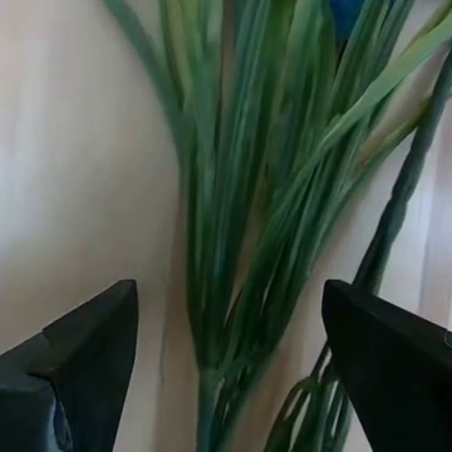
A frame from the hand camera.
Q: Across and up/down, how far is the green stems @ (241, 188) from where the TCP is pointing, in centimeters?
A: 0.3 to the right and 2.7 up
